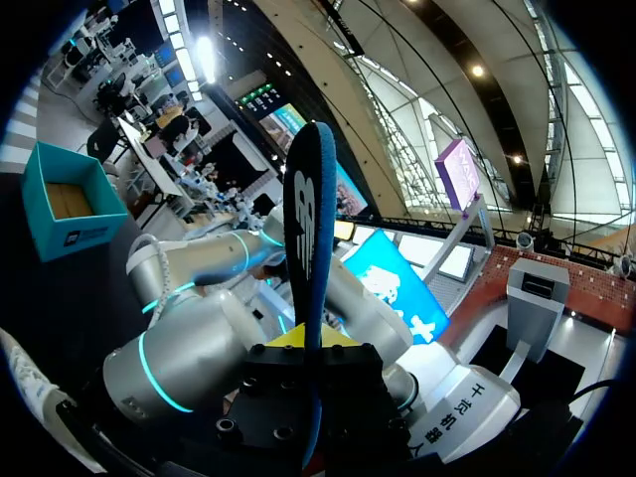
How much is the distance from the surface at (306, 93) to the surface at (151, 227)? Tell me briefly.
About 6.35 metres apart.

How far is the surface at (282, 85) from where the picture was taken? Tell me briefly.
Close to 5.91 metres.

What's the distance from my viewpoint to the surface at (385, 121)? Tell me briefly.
Roughly 5.21 metres from the viewpoint.

